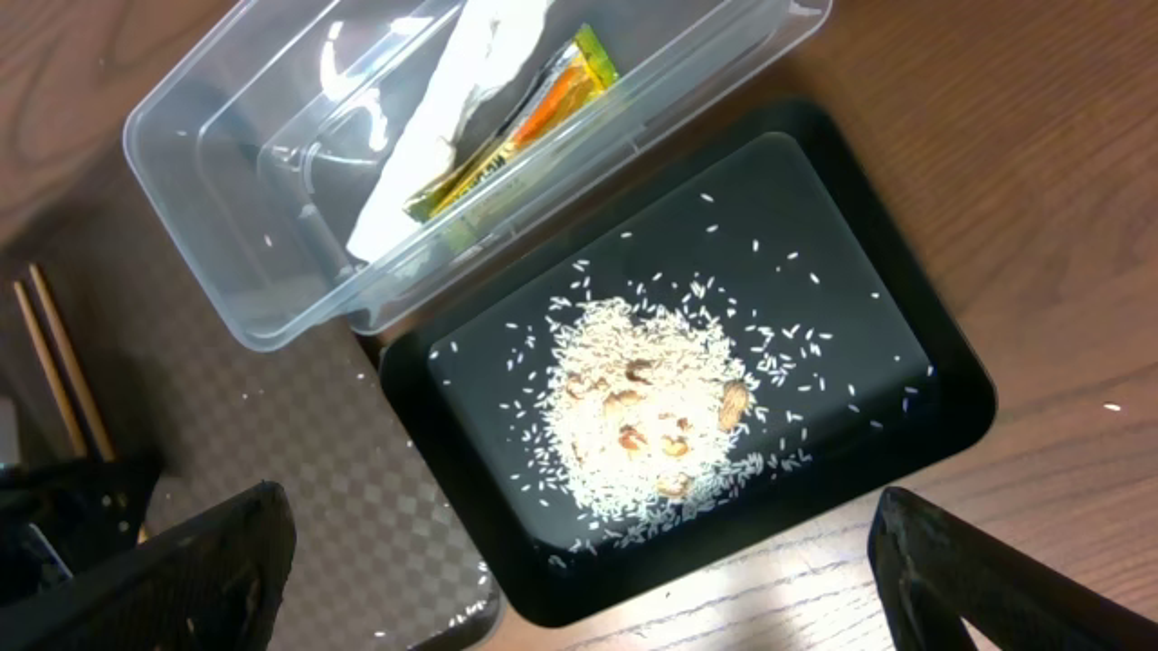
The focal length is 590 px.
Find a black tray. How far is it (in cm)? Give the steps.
Position in the image: (773, 187)
Edge pixels: (461, 520), (907, 250)
Size in the image = sqrt((907 - 461)**2 + (520 - 250)**2) = 521 px
Actual size ~ 28.3 cm
Depth = focal length * actual size / size in the image = 590 * 28.3 / 521 = 32.0 cm
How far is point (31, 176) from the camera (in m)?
0.421
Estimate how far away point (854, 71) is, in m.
0.289
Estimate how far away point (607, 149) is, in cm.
31.5
